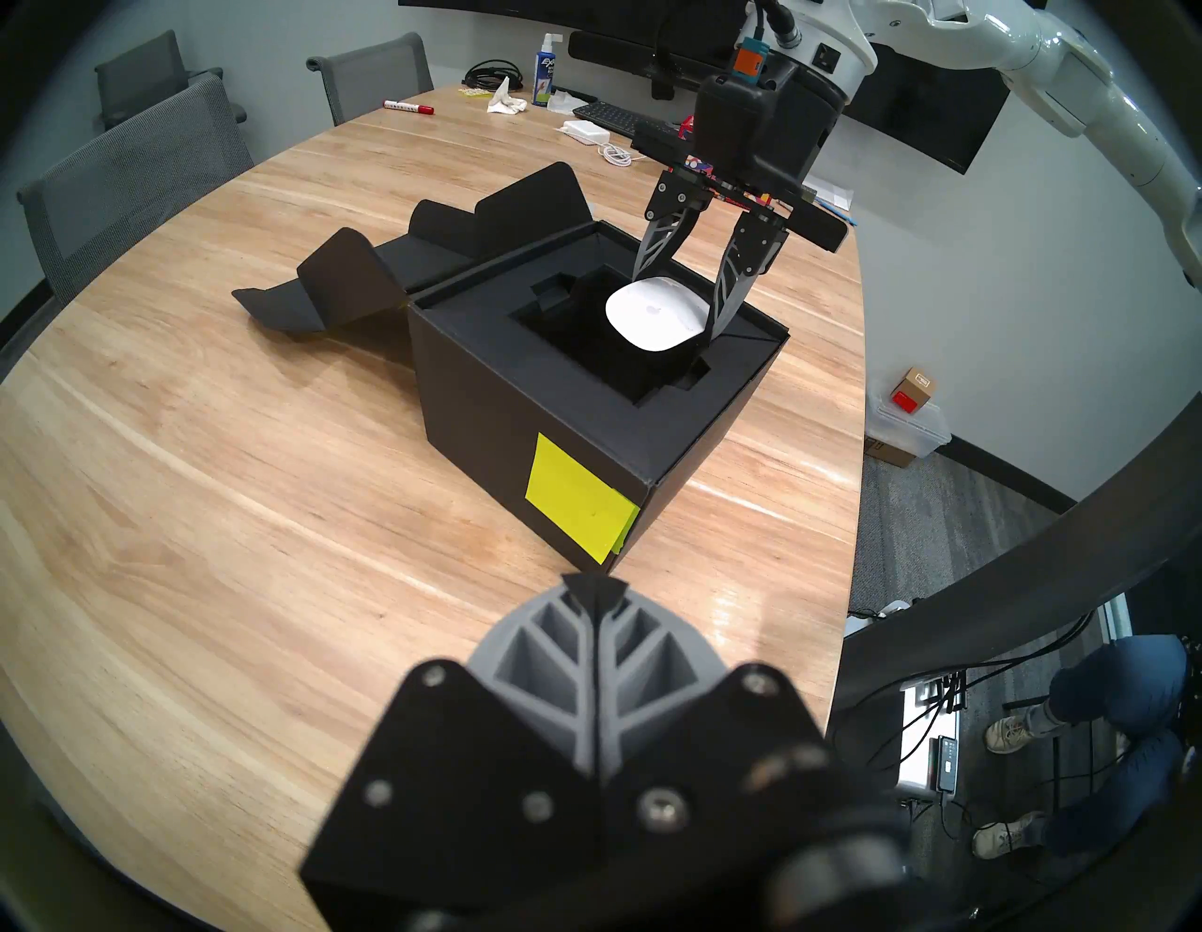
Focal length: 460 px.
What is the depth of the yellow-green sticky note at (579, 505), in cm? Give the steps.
Physical span: about 8.3 cm
Opposite edges: (531, 469), (623, 539)
Span in the image = sqrt((623 - 531)^2 + (539 - 469)^2) = 116 px
Distance from the camera = focal length * physical span / span in the image = 460 * 8.3 / 116 = 32.9 cm
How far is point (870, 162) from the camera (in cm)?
112.5
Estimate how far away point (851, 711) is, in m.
0.78
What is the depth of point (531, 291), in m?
0.35
